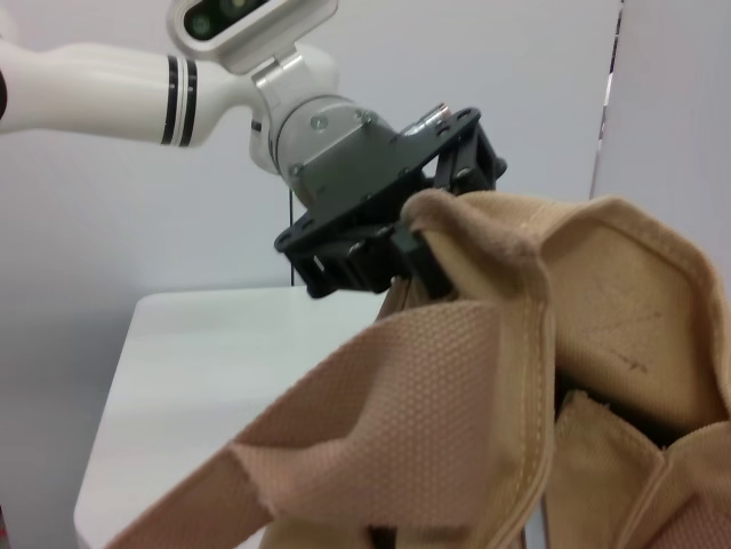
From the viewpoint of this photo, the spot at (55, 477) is 93.3 cm away.
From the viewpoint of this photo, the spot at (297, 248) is 28.1 cm away.
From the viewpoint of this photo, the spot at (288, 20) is 33.4 cm away.
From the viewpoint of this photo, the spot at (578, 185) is 93.0 cm away.
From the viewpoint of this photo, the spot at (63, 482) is 93.8 cm away.
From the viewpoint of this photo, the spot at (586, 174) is 92.6 cm away.
